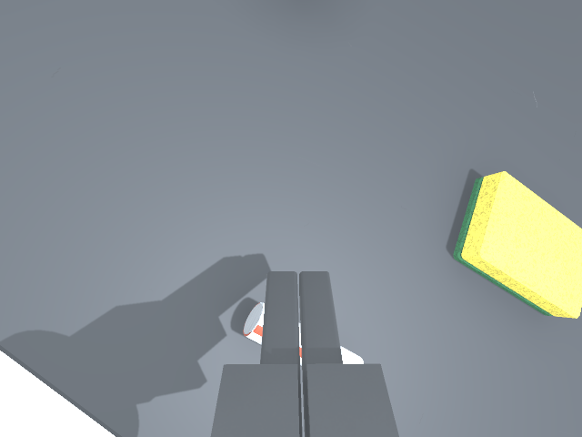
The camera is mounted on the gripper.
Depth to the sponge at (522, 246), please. 25.8 centimetres
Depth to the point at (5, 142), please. 17.3 centimetres
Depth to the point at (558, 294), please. 26.6 centimetres
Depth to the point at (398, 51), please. 27.1 centimetres
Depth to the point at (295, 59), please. 23.7 centimetres
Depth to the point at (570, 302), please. 27.0 centimetres
